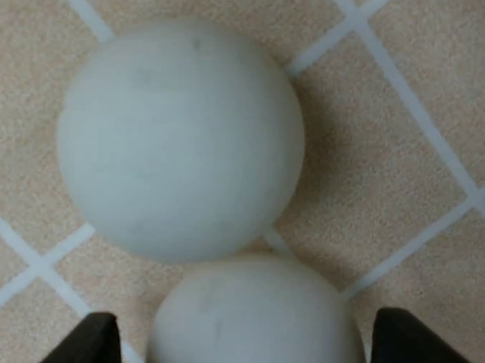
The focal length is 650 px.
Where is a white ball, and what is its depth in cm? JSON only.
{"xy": [181, 128], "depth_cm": 9.2}
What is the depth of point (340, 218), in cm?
13.5
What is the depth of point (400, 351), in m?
0.101
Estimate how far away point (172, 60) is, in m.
0.093
